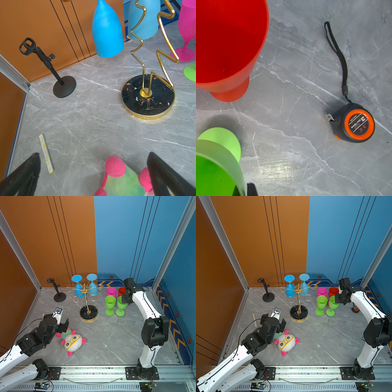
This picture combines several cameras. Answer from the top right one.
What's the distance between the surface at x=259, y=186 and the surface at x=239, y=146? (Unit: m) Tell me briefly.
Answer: Between the surface at x=259, y=186 and the surface at x=239, y=146, the distance is 0.076 m.
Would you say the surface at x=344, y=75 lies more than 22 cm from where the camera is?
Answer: Yes.
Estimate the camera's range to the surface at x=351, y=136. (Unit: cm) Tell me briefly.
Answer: The distance from the camera to the surface at x=351, y=136 is 26.7 cm.
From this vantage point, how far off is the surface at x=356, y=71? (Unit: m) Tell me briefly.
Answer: The estimated depth of the surface at x=356, y=71 from the camera is 0.325 m.
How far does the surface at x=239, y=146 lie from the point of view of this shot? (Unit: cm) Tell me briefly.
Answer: The surface at x=239, y=146 has a depth from the camera of 22.7 cm.
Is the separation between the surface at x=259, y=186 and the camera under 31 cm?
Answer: Yes.
